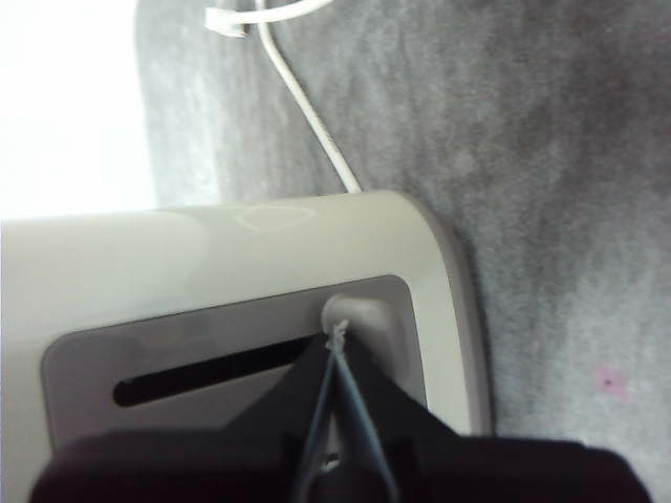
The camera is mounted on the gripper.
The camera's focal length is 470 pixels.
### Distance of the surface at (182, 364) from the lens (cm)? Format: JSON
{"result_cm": 13.1}

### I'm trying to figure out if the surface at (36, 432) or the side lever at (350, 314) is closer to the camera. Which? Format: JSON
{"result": "surface at (36, 432)"}

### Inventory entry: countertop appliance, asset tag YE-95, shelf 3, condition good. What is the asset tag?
The asset tag is YE-95.

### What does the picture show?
A gripper's jaws reach toward a rounded knob beside a dark slot on a cream-coloured appliance, with a white cord behind it.

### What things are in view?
Cream appliance, knob, dark slot, white cord, gripper jaws

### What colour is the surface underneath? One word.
Grey

